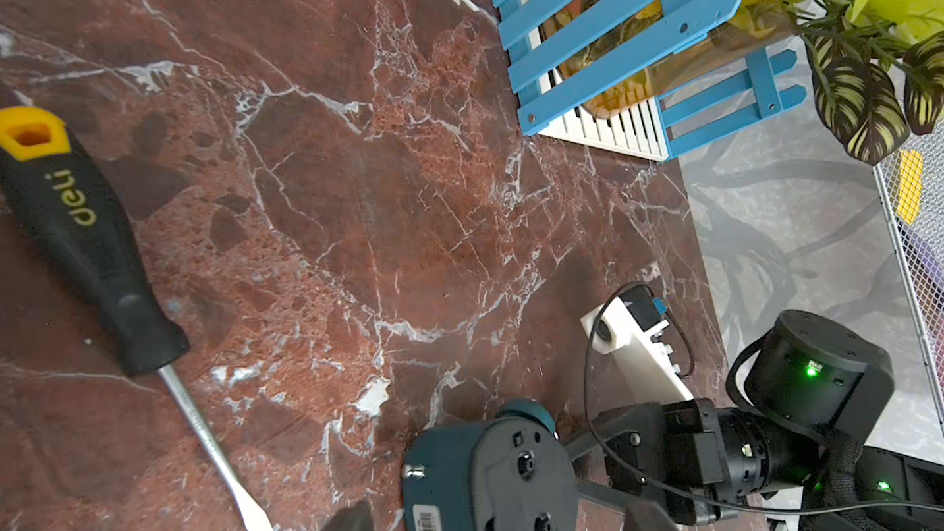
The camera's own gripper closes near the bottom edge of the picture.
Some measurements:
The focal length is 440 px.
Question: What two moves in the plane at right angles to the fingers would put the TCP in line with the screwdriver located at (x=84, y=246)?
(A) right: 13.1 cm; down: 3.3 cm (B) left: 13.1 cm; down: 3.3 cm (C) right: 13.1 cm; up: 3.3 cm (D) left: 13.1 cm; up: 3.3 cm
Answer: D

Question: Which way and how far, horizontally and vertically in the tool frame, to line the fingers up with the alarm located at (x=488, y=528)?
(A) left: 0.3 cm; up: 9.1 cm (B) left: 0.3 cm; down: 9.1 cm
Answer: B

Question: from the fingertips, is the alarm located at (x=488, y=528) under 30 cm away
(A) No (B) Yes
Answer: B

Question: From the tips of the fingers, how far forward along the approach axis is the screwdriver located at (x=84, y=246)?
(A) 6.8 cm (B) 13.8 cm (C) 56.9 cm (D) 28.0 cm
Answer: A

